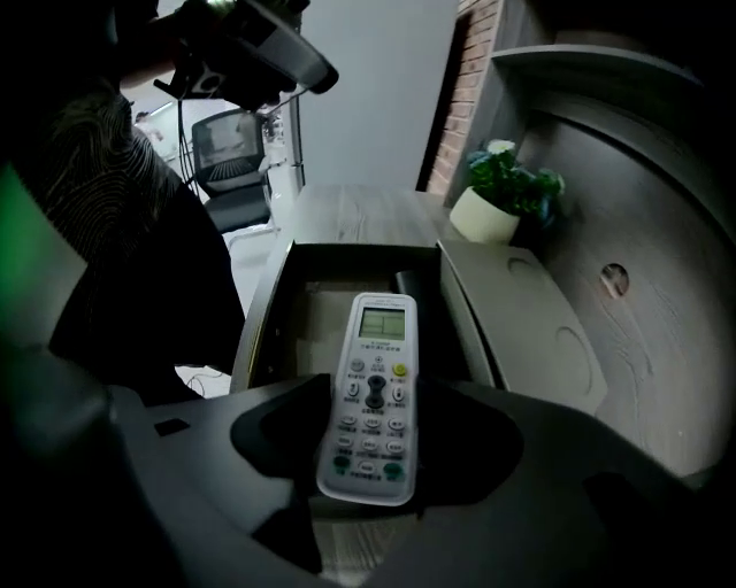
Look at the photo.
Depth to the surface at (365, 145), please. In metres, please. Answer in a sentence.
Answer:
The camera is 0.555 metres from the surface at (365, 145).
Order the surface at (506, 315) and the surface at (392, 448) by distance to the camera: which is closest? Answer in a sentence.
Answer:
It looks like the surface at (392, 448) is nearer.
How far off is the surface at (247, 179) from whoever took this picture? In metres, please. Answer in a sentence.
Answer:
I'd estimate 0.947 metres.
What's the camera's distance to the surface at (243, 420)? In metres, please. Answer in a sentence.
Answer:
The depth is 0.039 metres.
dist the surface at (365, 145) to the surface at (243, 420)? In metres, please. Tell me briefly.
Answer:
Around 0.802 metres, point to point.
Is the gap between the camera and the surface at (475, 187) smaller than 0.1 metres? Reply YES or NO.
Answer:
NO
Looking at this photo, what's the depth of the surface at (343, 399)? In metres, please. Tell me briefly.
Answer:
0.091 metres from the camera.
